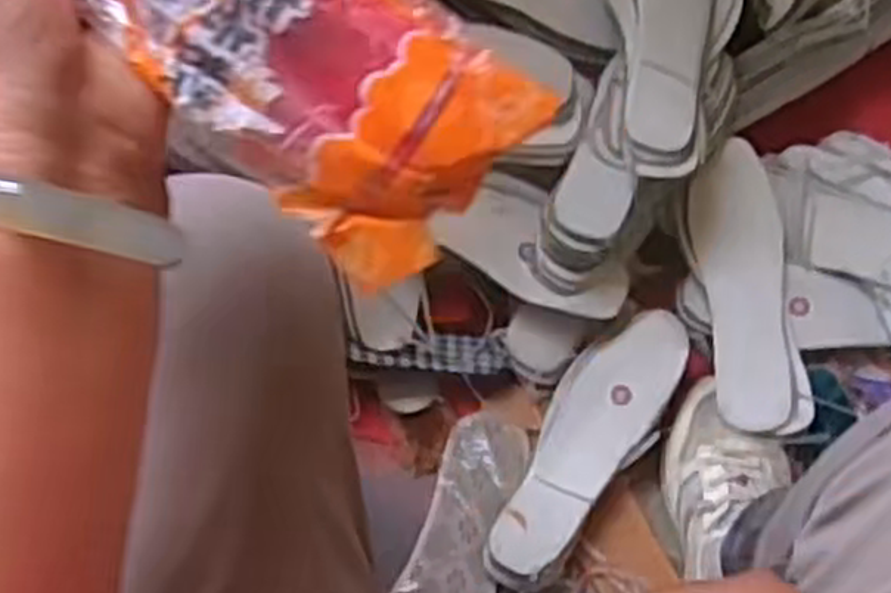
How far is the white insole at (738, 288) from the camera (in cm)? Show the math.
Edges: (731, 137), (777, 438)
True size ≈ 23.4 cm
Size in the image = √((777 − 731)² + (438 − 137)²) = 304 px
Focal length ≈ 1060 px
Depth = focal length × true size / size in the image = 1060 × 23.4 / 304 = 81.6 cm
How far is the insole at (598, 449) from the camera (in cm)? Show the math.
Edges: (655, 311), (517, 588)
True size ≈ 23.5 cm
Size in the image = √((655 − 517)² + (588 − 311)²) = 309 px
Depth = focal length × true size / size in the image = 1060 × 23.5 / 309 = 80.6 cm
